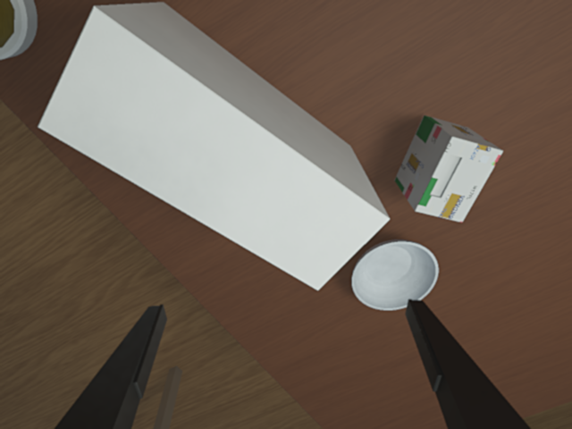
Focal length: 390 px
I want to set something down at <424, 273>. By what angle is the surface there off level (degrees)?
50°
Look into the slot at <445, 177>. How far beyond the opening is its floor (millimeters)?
4 mm
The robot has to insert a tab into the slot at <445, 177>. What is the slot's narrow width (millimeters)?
12 mm
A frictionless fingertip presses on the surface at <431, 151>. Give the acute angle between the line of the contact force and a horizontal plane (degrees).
0°
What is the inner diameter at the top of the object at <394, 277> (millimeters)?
101 mm
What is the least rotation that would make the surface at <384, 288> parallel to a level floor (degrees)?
39°
